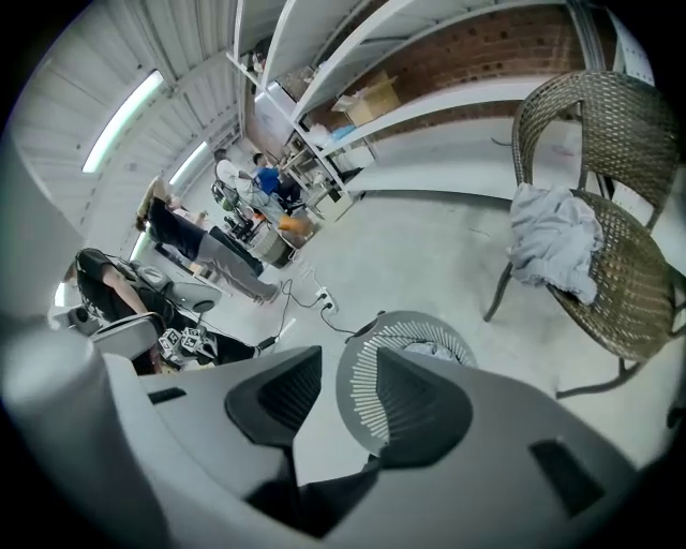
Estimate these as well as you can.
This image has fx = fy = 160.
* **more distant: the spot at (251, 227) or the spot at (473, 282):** the spot at (251, 227)
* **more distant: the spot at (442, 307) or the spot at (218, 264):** the spot at (218, 264)
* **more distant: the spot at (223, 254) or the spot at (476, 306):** the spot at (223, 254)
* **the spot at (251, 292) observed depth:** 1.396 m
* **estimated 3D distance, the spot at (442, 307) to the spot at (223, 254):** 1.568 m
